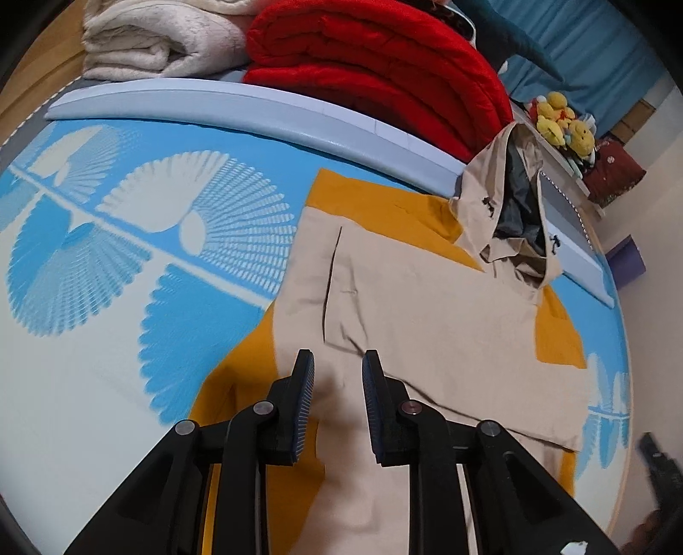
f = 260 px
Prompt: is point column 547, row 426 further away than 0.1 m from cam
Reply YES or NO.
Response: YES.

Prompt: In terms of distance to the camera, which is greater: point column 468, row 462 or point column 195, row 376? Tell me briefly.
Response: Farther: point column 195, row 376

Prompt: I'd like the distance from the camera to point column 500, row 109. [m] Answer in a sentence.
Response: The camera is 0.327 m from point column 500, row 109.

